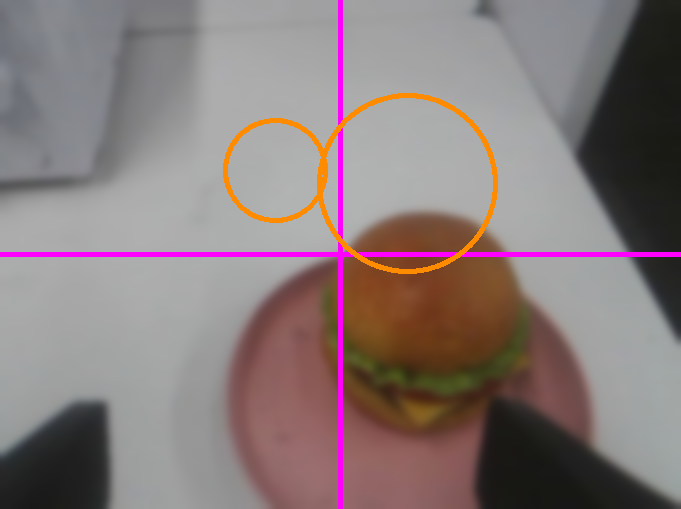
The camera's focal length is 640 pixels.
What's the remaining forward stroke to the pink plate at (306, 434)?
0.208 metres
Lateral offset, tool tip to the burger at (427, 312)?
right by 0.068 metres
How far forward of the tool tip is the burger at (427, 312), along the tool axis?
0.177 metres
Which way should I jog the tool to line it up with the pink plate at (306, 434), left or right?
right
